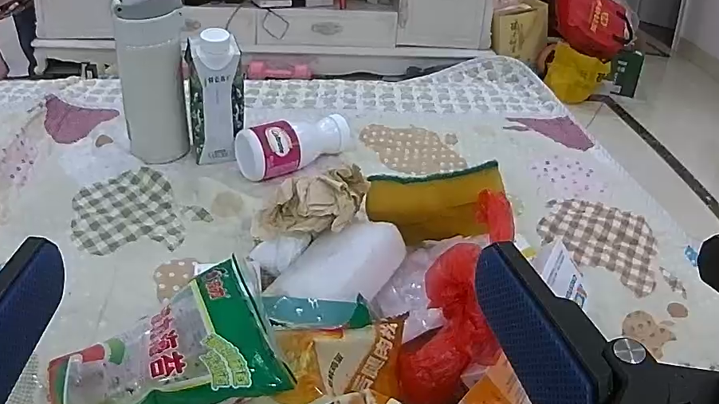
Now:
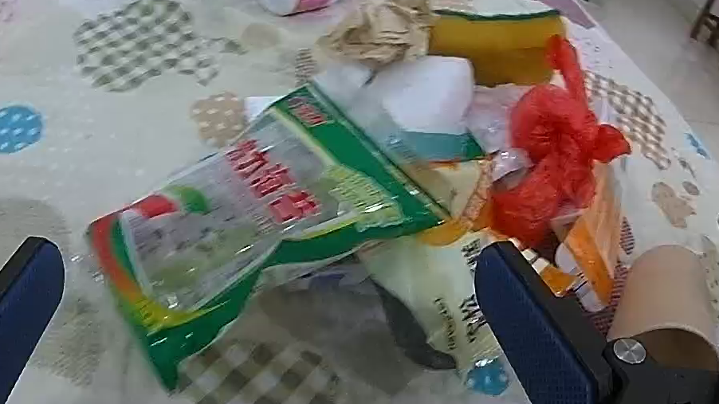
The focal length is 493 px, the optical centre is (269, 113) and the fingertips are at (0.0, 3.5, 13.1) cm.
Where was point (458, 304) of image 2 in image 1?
out of view
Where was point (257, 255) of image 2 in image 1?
[137, 399]
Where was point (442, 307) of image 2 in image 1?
out of view
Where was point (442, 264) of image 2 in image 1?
out of view
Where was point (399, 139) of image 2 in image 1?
[311, 307]
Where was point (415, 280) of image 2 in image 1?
out of view
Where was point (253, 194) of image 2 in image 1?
[149, 353]
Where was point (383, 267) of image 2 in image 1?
out of view
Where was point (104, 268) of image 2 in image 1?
[51, 396]
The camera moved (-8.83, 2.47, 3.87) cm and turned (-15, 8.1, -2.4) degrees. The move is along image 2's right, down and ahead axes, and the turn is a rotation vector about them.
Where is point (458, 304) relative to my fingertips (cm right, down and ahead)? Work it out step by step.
In image 1: out of view, so can't triangulate
Depth by eye ≈ 16.5 cm
Right of the camera ≈ 7.1 cm
Down from the camera ≈ 7.2 cm
From the fingertips = (right, down, depth) - fingertips = (7.1, 7.2, 16.5) - (0.0, 3.5, 13.1) = (7.1, 3.7, 3.4) cm
Between the fingers? no
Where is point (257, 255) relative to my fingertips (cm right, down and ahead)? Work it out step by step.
In image 1: (137, 399)
Lens distortion: too large to triangulate
Depth by eye ≈ 16.4 cm
Right of the camera ≈ -0.4 cm
Down from the camera ≈ 4.9 cm
From the fingertips = (right, down, depth) - fingertips = (-0.4, 4.9, 16.4) - (0.0, 3.5, 13.1) = (-0.4, 1.4, 3.3) cm
Between the fingers? no
